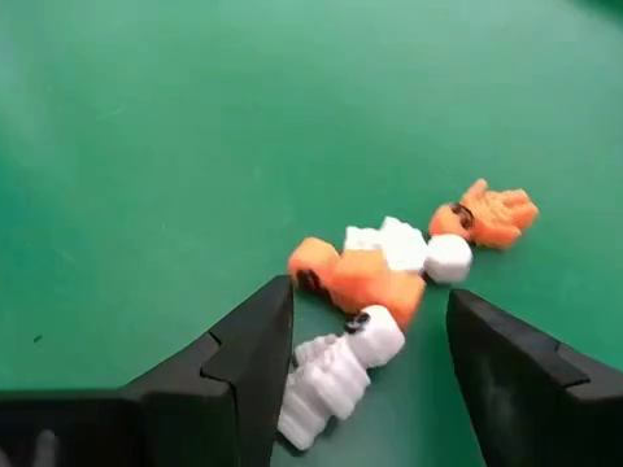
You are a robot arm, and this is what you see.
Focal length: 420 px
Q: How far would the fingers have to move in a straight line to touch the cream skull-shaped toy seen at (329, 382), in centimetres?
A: 2.3
